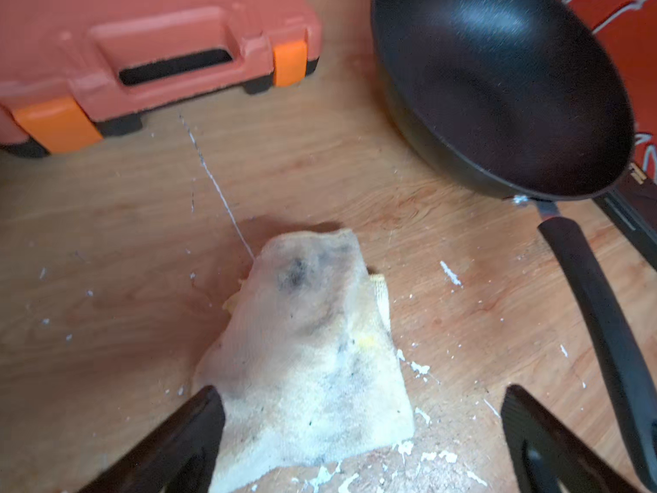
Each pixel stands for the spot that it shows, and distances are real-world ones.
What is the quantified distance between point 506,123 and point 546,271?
0.180 meters

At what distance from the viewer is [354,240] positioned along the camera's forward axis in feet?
0.823

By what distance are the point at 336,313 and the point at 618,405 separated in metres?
0.183

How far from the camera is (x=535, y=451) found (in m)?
0.076

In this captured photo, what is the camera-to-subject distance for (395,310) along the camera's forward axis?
261 mm

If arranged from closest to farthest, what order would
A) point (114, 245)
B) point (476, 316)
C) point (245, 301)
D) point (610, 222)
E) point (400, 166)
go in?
point (245, 301) → point (114, 245) → point (476, 316) → point (400, 166) → point (610, 222)

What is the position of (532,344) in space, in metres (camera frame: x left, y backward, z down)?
(-0.205, -0.272, 0.092)

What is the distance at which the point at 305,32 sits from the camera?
269mm

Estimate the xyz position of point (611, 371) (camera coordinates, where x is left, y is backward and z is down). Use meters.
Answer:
(-0.177, -0.164, 0.073)

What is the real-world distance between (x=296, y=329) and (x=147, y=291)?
0.119m

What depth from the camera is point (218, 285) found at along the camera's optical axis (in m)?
0.243

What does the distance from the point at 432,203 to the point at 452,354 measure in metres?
0.144

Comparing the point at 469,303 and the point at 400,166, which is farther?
the point at 400,166

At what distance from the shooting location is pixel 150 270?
238 mm

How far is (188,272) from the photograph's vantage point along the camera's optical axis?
0.796 feet

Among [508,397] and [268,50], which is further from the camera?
[268,50]

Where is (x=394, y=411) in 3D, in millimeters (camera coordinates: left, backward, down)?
(-50, -214, 113)

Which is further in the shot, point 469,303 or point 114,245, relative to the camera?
point 469,303

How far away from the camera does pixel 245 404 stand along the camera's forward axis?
185mm

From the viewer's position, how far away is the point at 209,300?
23.9 cm

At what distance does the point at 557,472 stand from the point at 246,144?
0.292m

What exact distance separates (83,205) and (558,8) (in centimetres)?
53.0

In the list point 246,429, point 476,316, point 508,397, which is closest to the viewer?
point 508,397
